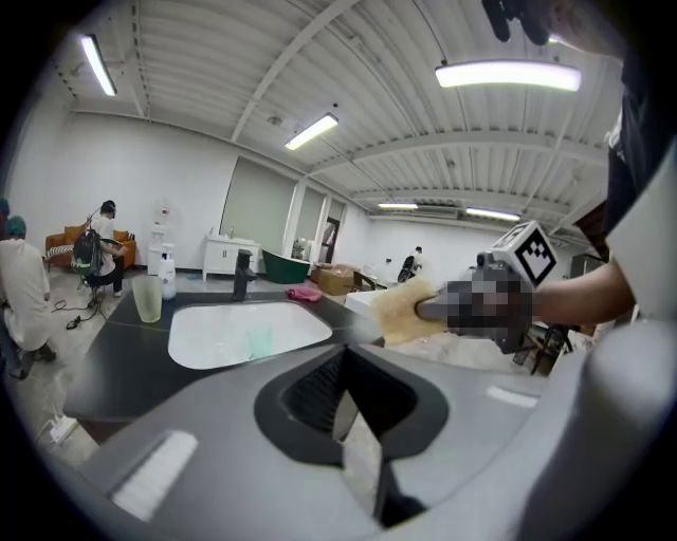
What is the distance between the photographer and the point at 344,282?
141.93 inches

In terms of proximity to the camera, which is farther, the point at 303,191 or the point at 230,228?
the point at 303,191

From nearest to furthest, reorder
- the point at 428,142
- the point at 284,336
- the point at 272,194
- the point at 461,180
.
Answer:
1. the point at 284,336
2. the point at 428,142
3. the point at 461,180
4. the point at 272,194

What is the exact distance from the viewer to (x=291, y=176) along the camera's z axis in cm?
364.4

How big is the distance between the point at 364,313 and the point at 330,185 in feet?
13.018

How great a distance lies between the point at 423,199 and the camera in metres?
4.034

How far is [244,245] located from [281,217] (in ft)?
4.518

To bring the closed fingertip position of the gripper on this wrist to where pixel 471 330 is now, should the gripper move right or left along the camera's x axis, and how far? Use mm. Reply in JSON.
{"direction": "right", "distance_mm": 156}

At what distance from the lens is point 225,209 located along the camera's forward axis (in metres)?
2.849

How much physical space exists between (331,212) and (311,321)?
4894 mm

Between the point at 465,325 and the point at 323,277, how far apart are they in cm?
362.9

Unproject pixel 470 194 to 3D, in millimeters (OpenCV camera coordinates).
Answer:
(2764, -1602, 2708)

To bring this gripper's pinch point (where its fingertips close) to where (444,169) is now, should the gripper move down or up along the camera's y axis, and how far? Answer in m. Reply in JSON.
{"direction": "up", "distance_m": 1.908}

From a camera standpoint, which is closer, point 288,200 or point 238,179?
point 238,179

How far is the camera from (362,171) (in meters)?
3.027

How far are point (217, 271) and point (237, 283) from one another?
2.850m

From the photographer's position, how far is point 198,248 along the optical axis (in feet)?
8.299

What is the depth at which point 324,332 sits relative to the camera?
0.489 meters

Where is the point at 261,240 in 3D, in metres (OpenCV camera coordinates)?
(-1.953, -0.700, 3.622)

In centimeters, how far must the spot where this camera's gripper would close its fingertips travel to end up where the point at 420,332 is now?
12.1

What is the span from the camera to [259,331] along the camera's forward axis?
0.411 m

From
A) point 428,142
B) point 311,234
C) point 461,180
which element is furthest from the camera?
point 311,234

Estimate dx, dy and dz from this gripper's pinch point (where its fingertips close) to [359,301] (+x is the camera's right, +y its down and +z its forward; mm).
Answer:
(164, 275, 1460)

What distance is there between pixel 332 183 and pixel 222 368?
482.5cm

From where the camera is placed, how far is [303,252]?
181.27 inches

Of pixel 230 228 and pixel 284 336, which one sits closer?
pixel 284 336

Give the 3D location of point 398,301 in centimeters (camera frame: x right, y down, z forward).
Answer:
(7.3, 4.3, 19.9)
